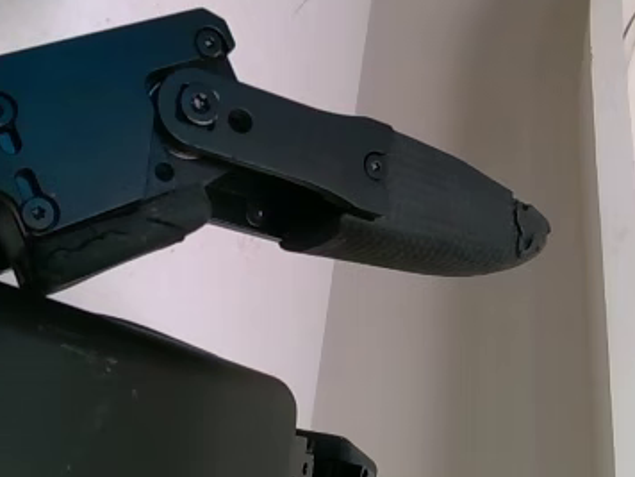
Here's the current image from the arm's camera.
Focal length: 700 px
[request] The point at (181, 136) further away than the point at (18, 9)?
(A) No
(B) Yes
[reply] A
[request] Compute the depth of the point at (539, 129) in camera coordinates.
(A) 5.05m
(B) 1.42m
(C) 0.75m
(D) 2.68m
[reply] C
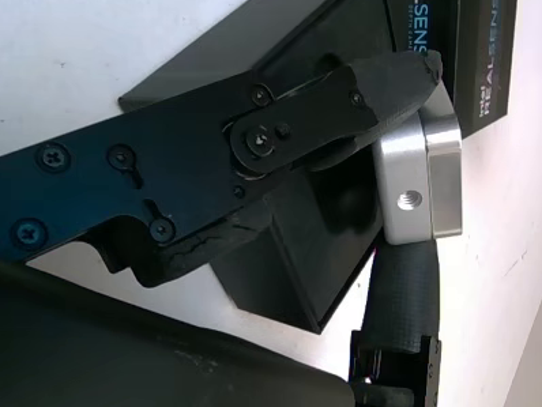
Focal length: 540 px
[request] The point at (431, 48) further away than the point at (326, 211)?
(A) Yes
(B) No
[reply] A
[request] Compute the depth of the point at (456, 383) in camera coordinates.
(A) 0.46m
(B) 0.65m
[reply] A
